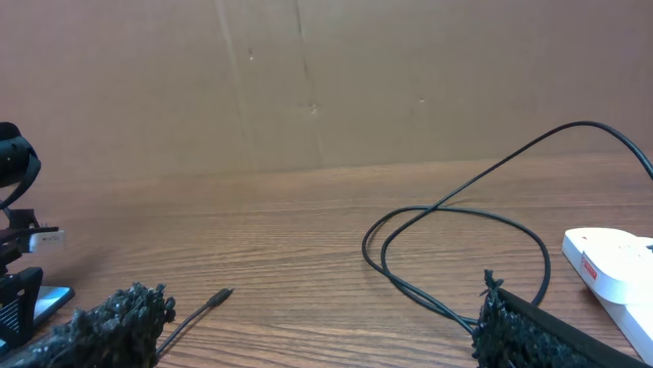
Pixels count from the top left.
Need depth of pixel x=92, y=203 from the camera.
67.6 centimetres
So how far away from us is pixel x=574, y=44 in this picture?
49.0 centimetres
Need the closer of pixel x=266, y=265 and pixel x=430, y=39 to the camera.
pixel x=266, y=265
